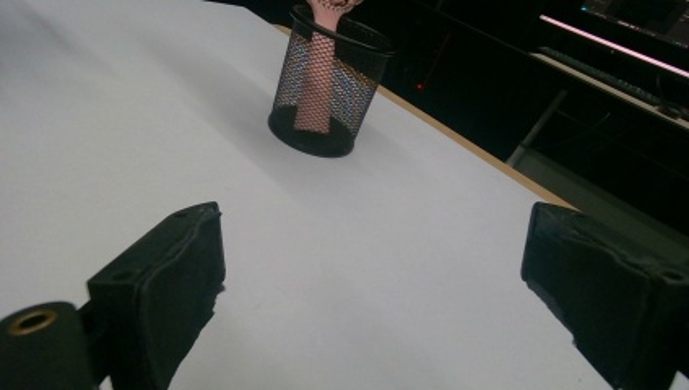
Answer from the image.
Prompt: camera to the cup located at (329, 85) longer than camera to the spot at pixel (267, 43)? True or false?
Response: false

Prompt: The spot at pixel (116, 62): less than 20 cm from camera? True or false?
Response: false

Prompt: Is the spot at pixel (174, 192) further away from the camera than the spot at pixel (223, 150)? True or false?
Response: false

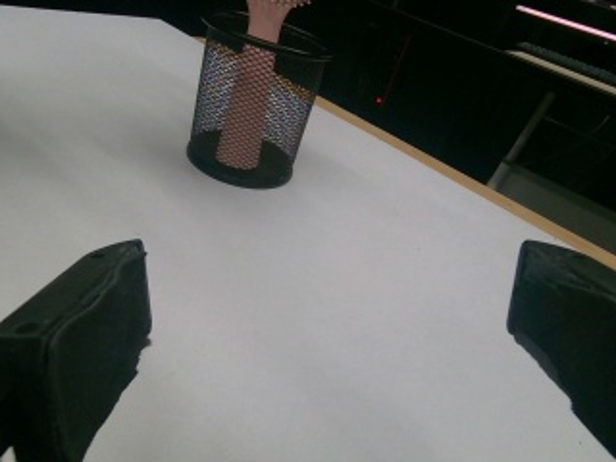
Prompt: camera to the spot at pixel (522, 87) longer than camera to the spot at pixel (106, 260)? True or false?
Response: true

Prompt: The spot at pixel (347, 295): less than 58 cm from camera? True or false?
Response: true

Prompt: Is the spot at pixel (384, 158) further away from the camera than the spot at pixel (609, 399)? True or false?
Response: true

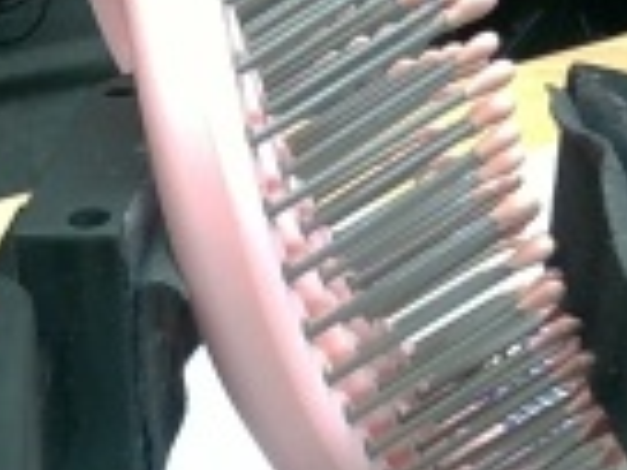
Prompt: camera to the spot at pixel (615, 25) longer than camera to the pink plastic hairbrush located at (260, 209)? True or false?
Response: true

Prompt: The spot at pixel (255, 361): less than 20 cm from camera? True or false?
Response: true

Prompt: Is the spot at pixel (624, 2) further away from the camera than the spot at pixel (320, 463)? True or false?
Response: true

